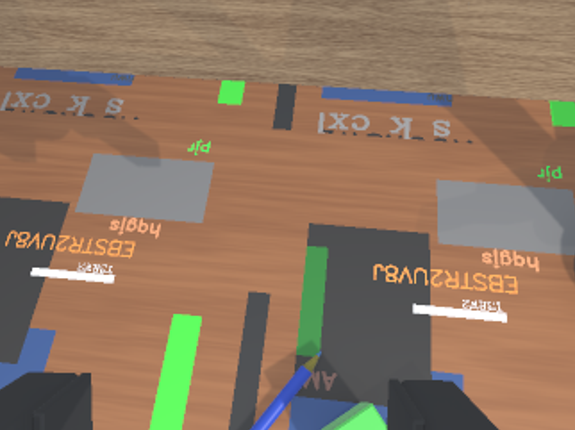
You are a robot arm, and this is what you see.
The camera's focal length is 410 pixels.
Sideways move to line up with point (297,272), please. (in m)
right: 0.019 meters

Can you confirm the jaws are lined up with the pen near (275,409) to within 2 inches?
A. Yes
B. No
B.

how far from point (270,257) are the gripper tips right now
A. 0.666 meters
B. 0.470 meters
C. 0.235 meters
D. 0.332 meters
C.

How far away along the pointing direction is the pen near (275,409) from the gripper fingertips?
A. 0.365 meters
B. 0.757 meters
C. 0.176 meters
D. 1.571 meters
C.

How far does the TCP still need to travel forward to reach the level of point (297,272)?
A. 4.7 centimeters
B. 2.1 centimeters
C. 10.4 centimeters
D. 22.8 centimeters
D.

